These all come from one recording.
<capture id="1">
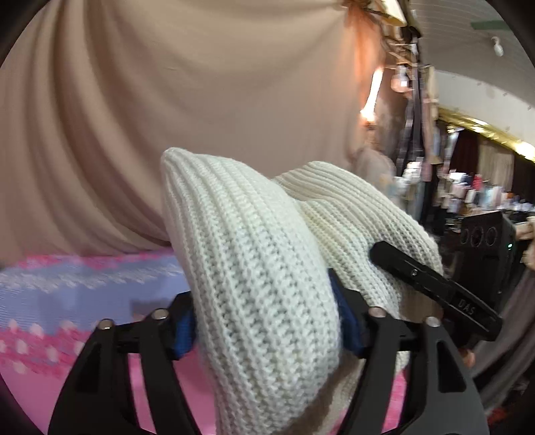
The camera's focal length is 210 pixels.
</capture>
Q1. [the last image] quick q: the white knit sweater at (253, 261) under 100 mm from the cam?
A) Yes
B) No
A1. A) Yes

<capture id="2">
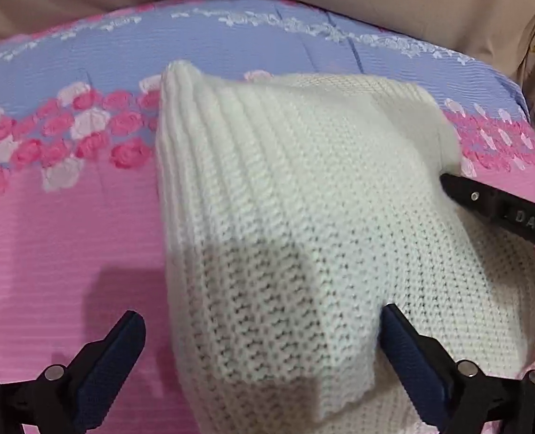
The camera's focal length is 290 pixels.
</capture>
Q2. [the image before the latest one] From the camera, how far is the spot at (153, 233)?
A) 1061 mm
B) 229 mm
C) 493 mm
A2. C) 493 mm

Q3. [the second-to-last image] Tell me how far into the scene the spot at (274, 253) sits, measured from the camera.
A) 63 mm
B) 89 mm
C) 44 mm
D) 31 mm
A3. B) 89 mm

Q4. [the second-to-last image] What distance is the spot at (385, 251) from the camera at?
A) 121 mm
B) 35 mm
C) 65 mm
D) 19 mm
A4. A) 121 mm

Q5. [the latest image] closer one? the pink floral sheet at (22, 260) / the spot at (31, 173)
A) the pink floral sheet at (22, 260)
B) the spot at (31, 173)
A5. A) the pink floral sheet at (22, 260)

